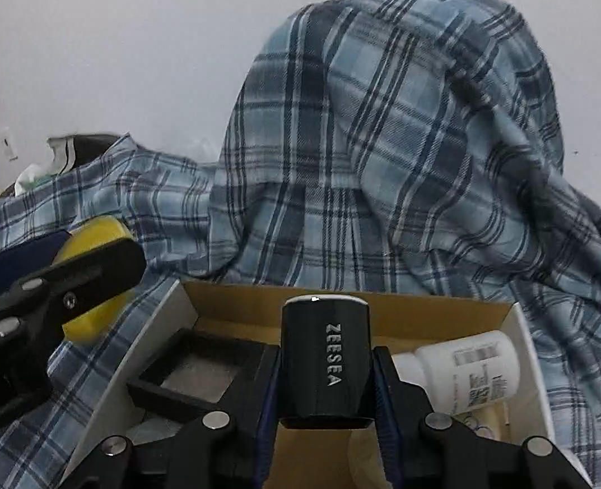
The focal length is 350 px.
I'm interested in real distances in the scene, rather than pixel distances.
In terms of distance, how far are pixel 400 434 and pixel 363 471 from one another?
0.070 meters

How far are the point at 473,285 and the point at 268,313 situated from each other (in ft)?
0.487

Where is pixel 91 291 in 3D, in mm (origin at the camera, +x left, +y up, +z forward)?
(69, -14, 97)

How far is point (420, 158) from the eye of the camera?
0.613ft

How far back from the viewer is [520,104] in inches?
6.42

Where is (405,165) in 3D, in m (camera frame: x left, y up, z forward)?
(-0.061, 0.047, 0.191)

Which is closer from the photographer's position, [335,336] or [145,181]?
[335,336]

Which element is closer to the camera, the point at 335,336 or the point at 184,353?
the point at 335,336

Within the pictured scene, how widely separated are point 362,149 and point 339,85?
4.1 centimetres

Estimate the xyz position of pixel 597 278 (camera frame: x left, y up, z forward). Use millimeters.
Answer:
(-207, -20, 173)

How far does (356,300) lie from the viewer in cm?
11.4

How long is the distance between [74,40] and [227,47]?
30.7 centimetres

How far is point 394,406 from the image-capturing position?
0.078m

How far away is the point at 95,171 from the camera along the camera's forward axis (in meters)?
0.333

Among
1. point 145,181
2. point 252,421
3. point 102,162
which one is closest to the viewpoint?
point 252,421

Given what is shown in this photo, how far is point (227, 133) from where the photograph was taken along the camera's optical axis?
22.2 centimetres

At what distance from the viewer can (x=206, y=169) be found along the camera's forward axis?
0.354 metres

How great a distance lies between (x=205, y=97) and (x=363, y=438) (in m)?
0.398

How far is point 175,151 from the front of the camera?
1.467 ft

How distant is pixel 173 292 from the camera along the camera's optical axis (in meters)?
0.233

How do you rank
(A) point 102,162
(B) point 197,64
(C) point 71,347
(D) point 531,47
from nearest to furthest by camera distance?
(D) point 531,47, (C) point 71,347, (A) point 102,162, (B) point 197,64

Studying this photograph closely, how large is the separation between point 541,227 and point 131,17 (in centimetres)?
51.7
